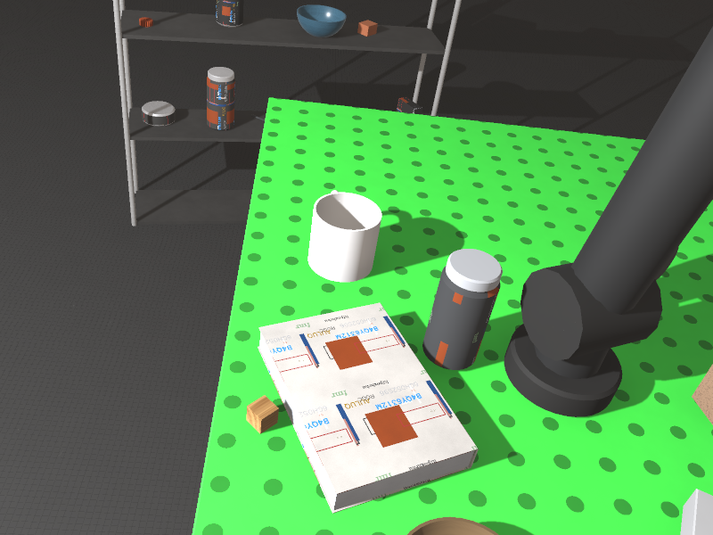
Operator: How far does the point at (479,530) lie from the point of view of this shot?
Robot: The depth is 59.5 centimeters.
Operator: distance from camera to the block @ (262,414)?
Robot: About 66.6 centimeters.
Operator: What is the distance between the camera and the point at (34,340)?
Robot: It's about 153.4 centimeters away.
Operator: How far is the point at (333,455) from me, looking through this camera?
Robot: I'd say 62.9 centimeters.
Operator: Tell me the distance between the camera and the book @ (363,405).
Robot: Maybe 68.0 centimeters.
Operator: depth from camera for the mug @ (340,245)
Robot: Looks like 83.7 centimeters.
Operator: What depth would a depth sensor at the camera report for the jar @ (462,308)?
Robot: About 71.4 centimeters.
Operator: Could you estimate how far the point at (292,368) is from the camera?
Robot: 70.5 centimeters, roughly.
